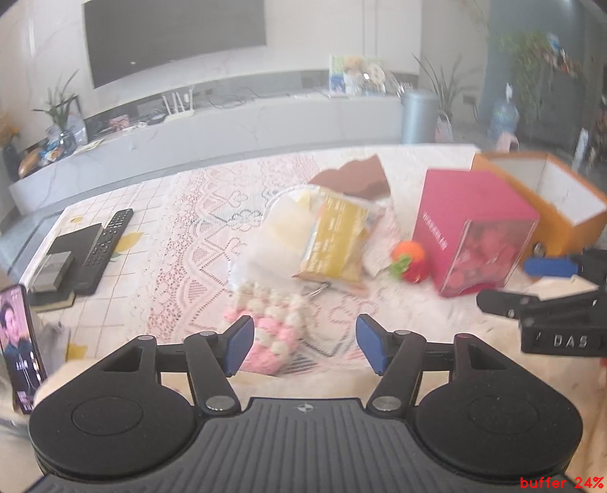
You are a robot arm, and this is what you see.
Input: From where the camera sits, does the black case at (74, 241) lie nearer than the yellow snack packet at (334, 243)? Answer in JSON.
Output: {"value": false}
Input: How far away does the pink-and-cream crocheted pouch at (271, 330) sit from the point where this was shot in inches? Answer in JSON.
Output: {"value_in": 10.2}
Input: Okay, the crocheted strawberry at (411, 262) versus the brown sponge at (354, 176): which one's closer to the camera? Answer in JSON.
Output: {"value": "crocheted strawberry"}
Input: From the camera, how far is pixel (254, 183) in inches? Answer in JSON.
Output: {"value_in": 20.7}
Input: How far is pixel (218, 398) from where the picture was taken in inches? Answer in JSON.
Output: {"value_in": 2.4}
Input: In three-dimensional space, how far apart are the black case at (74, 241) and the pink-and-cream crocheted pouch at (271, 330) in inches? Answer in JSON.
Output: {"value_in": 17.8}
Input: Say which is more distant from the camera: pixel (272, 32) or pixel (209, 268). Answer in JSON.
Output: {"value": "pixel (272, 32)"}
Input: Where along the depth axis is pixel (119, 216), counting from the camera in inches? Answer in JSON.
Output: {"value_in": 18.1}
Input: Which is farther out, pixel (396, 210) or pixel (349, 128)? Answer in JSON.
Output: {"value": "pixel (349, 128)"}
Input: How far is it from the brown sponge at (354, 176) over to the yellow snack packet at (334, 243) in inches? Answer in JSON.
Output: {"value_in": 4.8}
